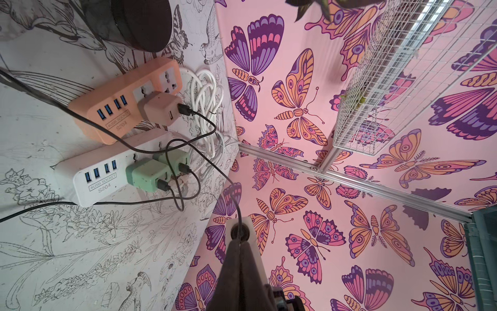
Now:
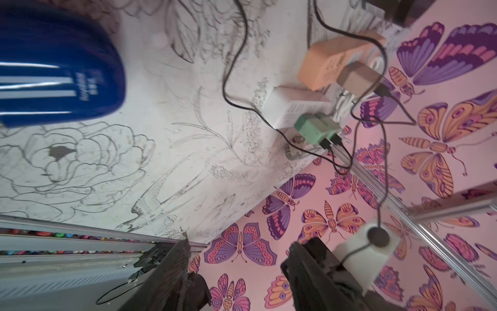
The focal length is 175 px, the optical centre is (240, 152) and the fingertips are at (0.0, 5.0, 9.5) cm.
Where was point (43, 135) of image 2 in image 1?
out of view
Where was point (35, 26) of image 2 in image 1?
out of view
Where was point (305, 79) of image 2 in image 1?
[92, 138]
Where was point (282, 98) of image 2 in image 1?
[65, 174]
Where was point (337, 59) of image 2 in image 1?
[110, 105]
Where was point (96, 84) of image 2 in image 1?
out of view
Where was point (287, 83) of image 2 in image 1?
[74, 151]
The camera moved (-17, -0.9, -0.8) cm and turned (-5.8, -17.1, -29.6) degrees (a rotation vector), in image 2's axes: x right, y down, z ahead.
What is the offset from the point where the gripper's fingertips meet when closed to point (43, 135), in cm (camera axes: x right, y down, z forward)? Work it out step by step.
Same point in image 1: out of view, so can't triangulate
Depth by eye: about 12.6 cm
Right of the camera = (x - centre x) * depth / focal length = (43 - 240) * 12.6 / 175 = -14.2 cm
Down from the camera = (y - centre y) * depth / focal length = (135 - 152) * 12.6 / 175 = -1.2 cm
Offset = (right, down, depth) - fingertips = (-14.2, -1.2, 12.6) - (0.0, 5.0, 9.5) = (-14.2, -6.2, 3.1) cm
Would closing now pinch that exact spot? no
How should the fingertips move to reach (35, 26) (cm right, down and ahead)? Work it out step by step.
Same point in image 1: out of view, so can't triangulate
Depth by eye: about 7.4 cm
Right of the camera: about -8.7 cm
Down from the camera: about -5.0 cm
Offset = (right, down, depth) - fingertips = (-8.7, -5.0, 7.4) - (0.0, 5.0, 9.5) = (-8.7, -10.0, -2.1) cm
Would closing now pinch that exact spot? no
